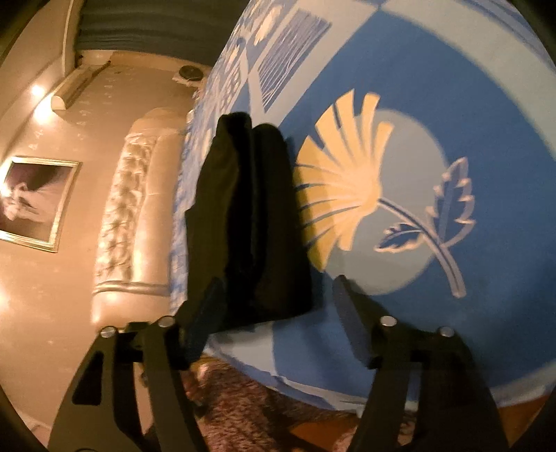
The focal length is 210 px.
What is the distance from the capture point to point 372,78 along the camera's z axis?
114mm

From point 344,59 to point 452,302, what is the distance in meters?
0.190

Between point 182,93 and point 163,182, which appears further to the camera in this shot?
point 182,93

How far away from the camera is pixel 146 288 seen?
1032mm

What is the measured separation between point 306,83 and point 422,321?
0.221 metres

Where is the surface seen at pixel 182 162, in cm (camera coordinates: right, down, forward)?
(-71.8, -46.4, 142.1)

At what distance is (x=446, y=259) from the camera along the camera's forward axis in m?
0.074

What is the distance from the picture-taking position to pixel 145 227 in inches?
46.52

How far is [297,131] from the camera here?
19.1 centimetres

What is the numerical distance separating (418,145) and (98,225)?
6.225 ft

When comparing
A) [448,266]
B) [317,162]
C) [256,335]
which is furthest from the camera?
[256,335]

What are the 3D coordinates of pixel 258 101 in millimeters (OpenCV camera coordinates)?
(-34, -192, 291)

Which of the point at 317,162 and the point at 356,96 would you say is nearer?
the point at 356,96

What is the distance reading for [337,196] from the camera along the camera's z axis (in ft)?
0.466

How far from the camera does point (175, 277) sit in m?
0.996

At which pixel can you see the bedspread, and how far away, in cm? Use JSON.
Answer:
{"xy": [434, 87], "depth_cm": 7.5}

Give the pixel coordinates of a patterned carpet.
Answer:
[250, 410]

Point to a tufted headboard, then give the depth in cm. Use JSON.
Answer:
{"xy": [129, 216], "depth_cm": 118.5}

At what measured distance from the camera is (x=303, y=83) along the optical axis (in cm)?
18.8

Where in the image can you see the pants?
(250, 226)

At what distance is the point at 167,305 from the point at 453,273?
4.228 ft
